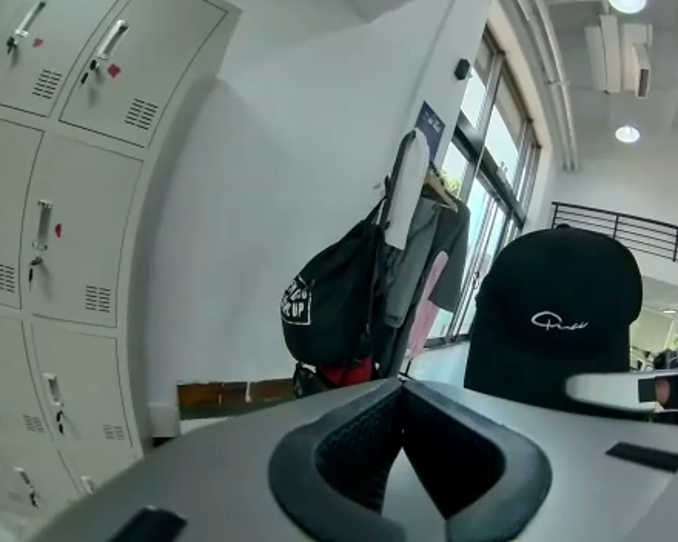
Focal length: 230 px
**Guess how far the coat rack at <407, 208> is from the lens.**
0.82 metres

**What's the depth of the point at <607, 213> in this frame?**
2.88 metres

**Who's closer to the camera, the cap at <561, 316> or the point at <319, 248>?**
the cap at <561, 316>

